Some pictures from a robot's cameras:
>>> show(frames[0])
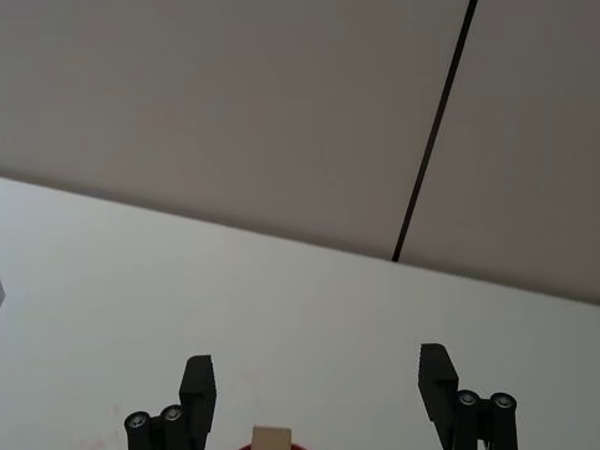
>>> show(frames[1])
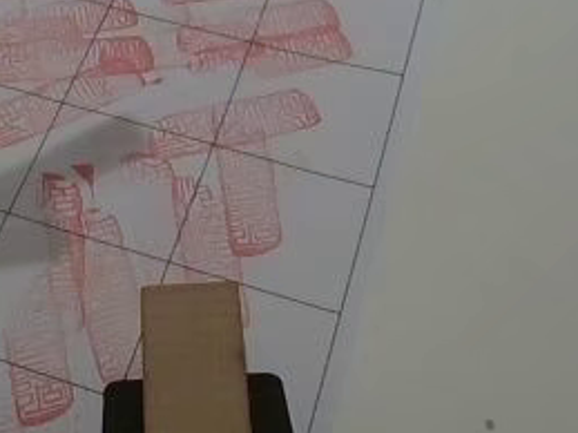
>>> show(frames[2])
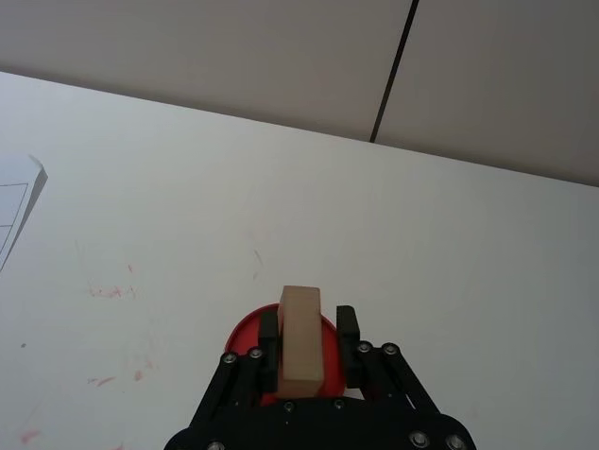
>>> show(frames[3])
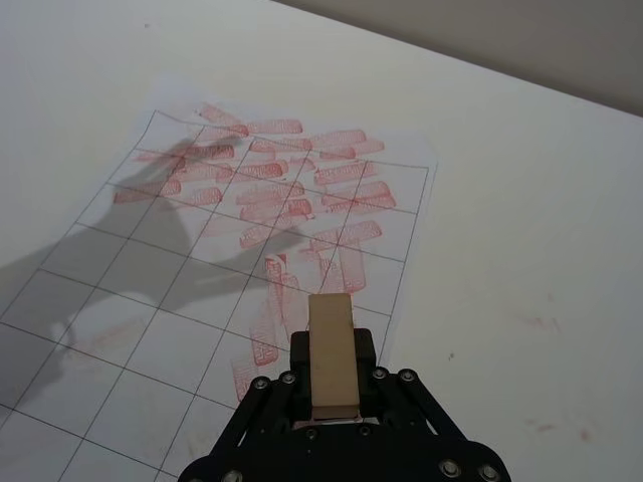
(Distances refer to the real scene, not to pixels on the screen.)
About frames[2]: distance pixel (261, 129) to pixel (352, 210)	106 millimetres.
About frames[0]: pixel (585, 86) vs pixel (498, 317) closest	Pixel (585, 86).
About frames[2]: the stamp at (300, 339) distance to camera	156 millimetres.
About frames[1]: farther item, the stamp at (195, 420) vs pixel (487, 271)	Pixel (487, 271).
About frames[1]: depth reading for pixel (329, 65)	219 millimetres.
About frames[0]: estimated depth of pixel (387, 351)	309 millimetres.
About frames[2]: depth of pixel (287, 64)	286 millimetres.
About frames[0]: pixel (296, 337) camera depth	311 millimetres.
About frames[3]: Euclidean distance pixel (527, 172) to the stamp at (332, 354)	174 millimetres.
